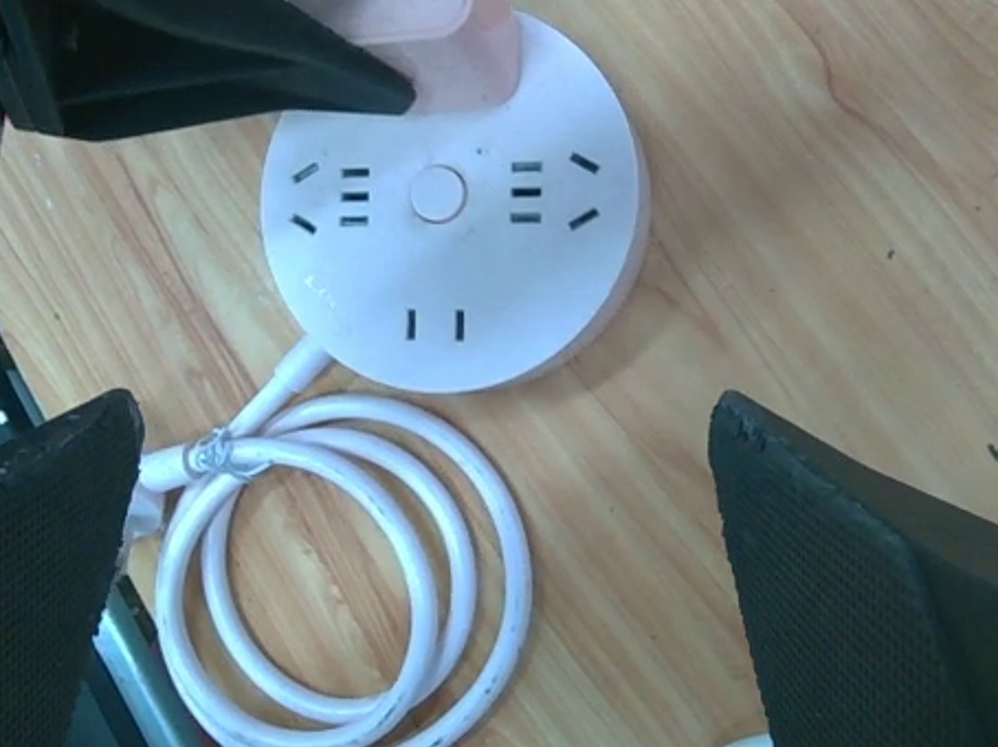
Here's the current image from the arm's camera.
1. A graduated filter darkens the photo progressively toward its top edge. Which of the round white socket or the pink plug gets darkened more?
[1] the pink plug
[2] the round white socket
[1] the pink plug
2. With pixel rows counted downward from the top edge, which has the larger row number, the round white socket or the pink plug?
[1] the round white socket
[2] the pink plug
[1] the round white socket
